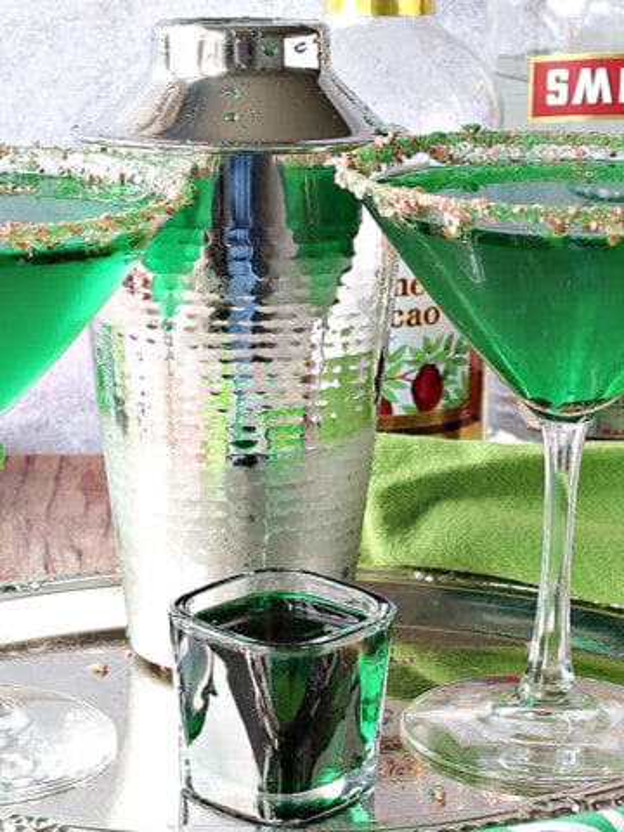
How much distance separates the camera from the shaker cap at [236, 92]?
Roughly 838 mm

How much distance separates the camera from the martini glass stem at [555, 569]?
Roughly 853 mm

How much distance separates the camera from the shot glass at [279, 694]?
Roughly 779 mm

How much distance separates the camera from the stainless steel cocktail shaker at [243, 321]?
Roughly 845 mm

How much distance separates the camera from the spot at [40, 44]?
Roughly 1221 mm

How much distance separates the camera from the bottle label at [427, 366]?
Roughly 1127 mm

